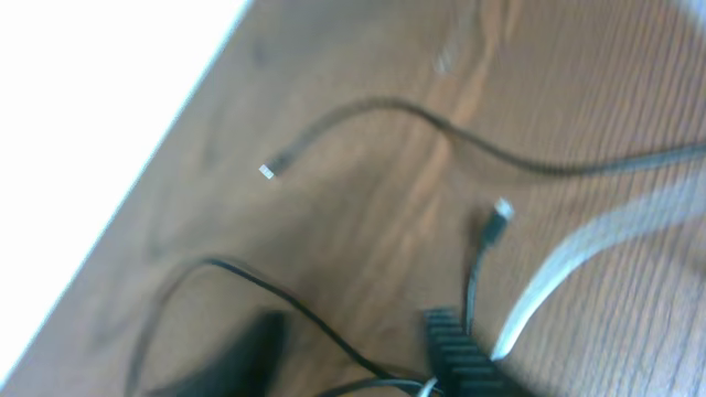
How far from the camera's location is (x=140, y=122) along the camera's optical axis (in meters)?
0.411

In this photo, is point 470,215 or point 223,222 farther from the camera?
point 223,222

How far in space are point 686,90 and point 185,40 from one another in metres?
0.478

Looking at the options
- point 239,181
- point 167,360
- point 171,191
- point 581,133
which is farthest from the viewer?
point 171,191

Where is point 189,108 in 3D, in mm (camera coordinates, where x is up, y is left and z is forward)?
(109, 201, 431)

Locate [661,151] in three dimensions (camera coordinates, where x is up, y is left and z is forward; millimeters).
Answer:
(30, -192, 222)

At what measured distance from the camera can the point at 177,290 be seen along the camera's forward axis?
326 mm

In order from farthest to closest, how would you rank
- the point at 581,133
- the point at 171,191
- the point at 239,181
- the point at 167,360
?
the point at 171,191 > the point at 239,181 > the point at 167,360 > the point at 581,133

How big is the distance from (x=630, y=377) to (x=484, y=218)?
0.377 ft

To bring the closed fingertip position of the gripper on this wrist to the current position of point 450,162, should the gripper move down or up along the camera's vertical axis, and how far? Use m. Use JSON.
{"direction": "up", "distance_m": 0.062}

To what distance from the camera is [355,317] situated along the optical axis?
0.254 m

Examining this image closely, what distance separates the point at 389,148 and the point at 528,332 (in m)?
0.168

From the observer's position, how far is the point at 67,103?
0.350 metres

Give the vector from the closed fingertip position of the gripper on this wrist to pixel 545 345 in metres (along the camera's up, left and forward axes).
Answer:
(-0.051, -0.111, 0.111)

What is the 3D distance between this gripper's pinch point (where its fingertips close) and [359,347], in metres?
0.165

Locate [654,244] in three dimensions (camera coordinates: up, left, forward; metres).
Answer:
(-0.026, -0.173, 0.205)

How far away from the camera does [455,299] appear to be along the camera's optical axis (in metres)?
0.234

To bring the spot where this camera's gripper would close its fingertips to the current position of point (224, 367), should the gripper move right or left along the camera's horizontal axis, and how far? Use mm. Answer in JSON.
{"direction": "left", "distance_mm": 24}

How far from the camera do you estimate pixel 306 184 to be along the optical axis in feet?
1.044

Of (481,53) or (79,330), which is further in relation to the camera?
(79,330)

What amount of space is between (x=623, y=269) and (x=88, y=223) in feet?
1.617

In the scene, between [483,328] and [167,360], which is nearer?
[483,328]

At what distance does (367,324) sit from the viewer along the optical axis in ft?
0.817

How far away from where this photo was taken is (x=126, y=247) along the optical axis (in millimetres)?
375

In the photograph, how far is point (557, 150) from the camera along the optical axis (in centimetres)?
24.7

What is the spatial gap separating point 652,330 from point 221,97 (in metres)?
0.431

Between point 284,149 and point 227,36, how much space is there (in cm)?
22.2
